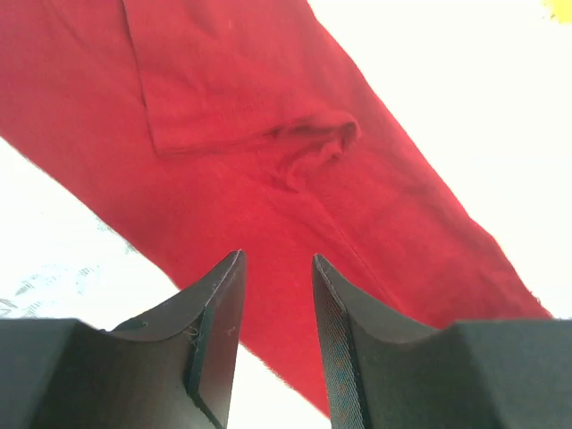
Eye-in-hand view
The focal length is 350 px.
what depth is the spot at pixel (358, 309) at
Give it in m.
Estimated at 0.085 metres.
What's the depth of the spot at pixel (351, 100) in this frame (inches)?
Depth: 11.8 inches.
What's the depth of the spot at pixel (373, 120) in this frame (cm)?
Estimated at 30.6 centimetres.
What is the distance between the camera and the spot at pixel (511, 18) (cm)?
Close to 35.3 centimetres.
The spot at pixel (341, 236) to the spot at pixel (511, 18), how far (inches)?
About 11.4 inches apart.
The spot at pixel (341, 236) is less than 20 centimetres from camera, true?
No
